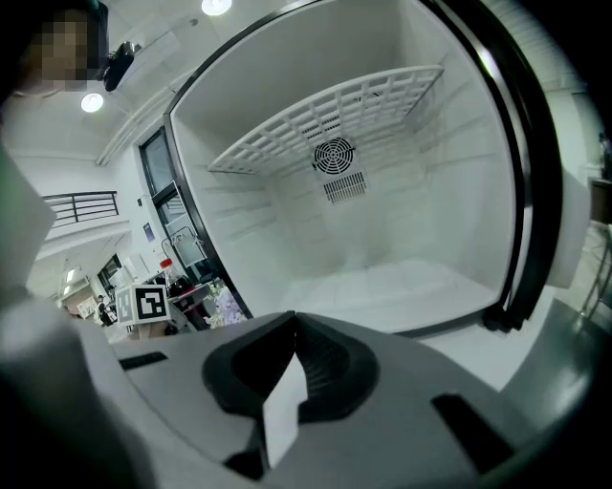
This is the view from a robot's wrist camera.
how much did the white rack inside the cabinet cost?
i can't tell its price from a photo.

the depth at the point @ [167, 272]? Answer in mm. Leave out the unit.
254

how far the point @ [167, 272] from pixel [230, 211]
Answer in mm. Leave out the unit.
215

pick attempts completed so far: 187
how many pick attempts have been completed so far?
187 pick attempts

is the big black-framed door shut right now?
no, it's open

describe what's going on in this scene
a gripper with dark jaws is in front of an open white cabinet that looks like a small fridge, with a rack up top and vents on the back wall. to the left there's a cluttered area with a white box carrying a black and white marker, and a person's blurred face is at the upper left. the room is bright, with white walls and round ceiling lights.

